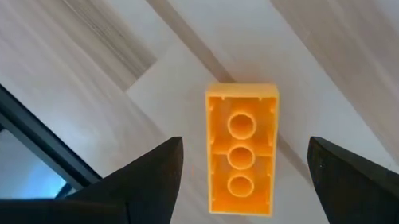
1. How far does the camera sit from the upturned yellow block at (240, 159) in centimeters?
about 11.5 centimetres
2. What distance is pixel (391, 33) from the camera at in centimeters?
about 10.8 centimetres
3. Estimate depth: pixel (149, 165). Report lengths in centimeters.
about 8.0 centimetres
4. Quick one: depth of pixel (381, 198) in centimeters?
about 6.0 centimetres
